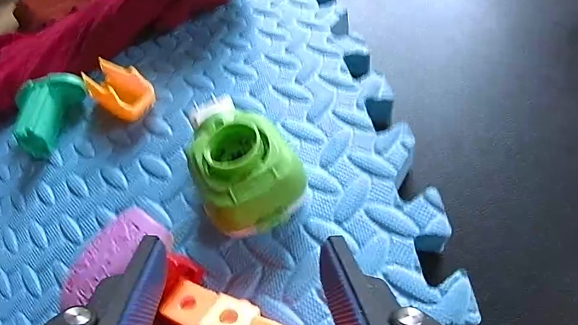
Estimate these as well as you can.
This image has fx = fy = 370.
After a horizontal flip of the picture, which one should I tell a viewer is the rightmost, the light green toy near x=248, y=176 or the orange clip? The orange clip
If the arm is centered on the orange clip and needs to be centered on the light green toy, does it move left or right in the camera view? Right
Measuring in pixels up from the bottom edge of the photo, is the light green toy at a greater height than the orange clip? No
Using a camera frame where z increases straight out from the lens, is the z value of the orange clip smaller than that of the light green toy? No
To get the light green toy sharp after focusing on the orange clip, would the focus have to move closer in? Yes
